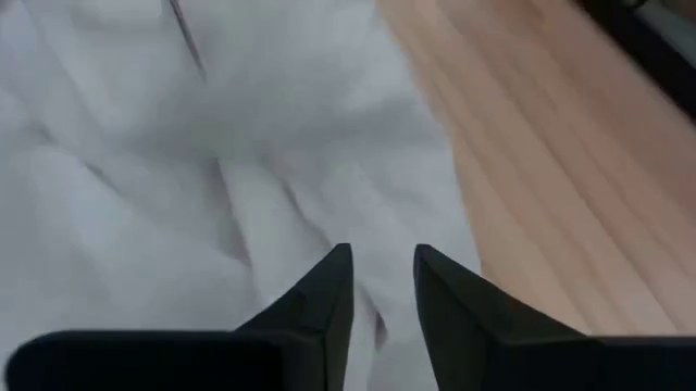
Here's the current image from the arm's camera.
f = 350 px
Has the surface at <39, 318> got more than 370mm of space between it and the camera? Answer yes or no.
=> no
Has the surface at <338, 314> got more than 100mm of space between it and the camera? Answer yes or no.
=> no
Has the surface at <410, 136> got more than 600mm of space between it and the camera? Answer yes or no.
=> no
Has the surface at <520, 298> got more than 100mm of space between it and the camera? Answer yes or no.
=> yes
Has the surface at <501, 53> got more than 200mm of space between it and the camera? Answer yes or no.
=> yes
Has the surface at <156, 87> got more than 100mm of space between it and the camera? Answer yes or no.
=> yes
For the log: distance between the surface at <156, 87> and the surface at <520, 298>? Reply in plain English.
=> The surface at <520, 298> lies at a distance from the surface at <156, 87> of about 268mm.
